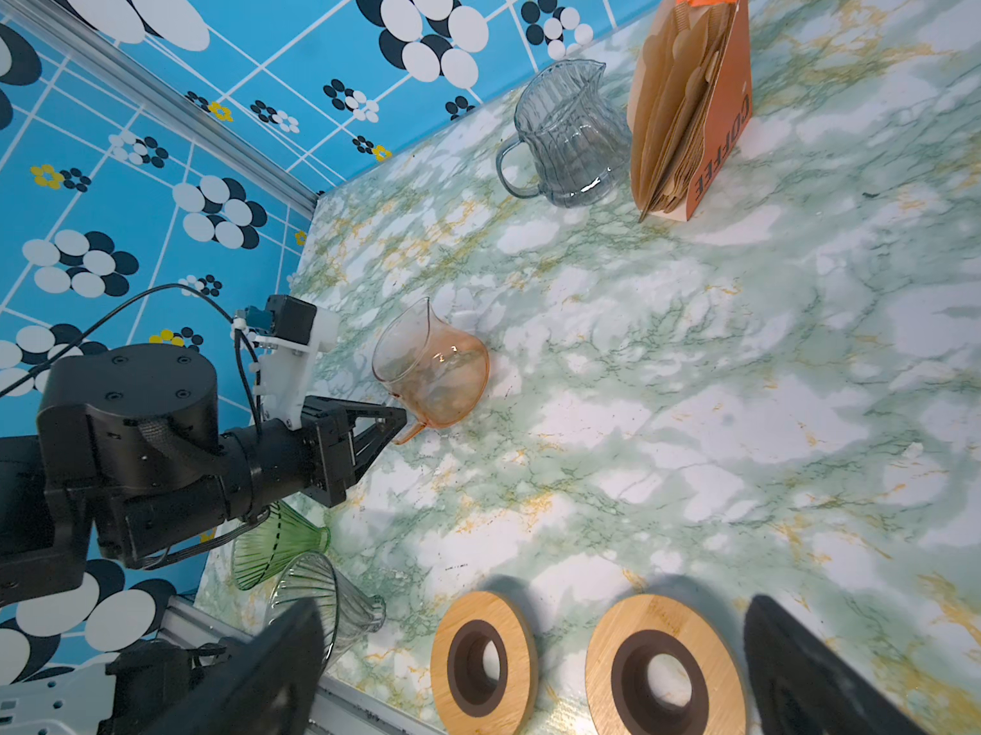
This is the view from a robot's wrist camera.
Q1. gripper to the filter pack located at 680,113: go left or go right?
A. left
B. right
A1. B. right

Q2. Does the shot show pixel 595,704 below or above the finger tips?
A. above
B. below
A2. B. below

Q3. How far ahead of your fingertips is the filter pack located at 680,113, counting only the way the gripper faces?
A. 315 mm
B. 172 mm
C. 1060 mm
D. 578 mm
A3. A. 315 mm

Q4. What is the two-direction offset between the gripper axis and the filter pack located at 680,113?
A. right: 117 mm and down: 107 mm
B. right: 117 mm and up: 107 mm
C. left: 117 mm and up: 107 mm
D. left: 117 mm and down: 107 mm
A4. B. right: 117 mm and up: 107 mm

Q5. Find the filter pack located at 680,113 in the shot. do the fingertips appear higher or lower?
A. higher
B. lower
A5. B. lower

